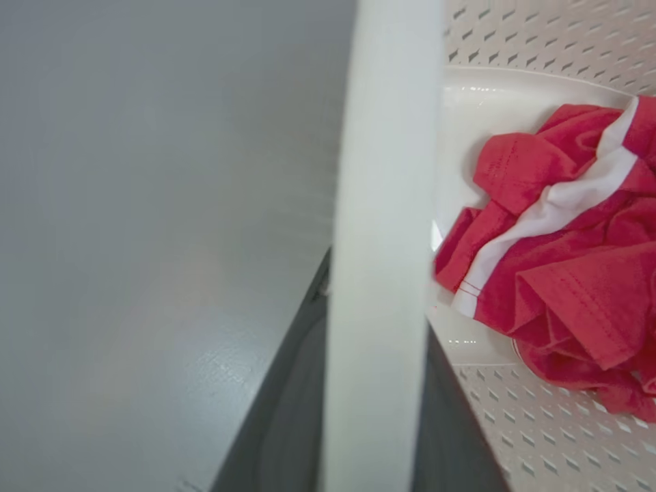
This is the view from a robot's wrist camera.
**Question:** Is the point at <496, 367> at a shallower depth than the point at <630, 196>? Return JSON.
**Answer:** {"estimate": false}

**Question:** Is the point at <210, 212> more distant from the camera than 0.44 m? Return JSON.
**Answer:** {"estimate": false}

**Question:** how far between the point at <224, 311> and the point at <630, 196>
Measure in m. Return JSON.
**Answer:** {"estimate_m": 0.226}

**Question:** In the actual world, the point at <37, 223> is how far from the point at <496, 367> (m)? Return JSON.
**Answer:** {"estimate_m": 0.272}

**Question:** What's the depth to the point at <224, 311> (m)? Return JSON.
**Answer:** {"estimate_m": 0.199}

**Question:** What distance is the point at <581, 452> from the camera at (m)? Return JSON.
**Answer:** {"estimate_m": 0.156}

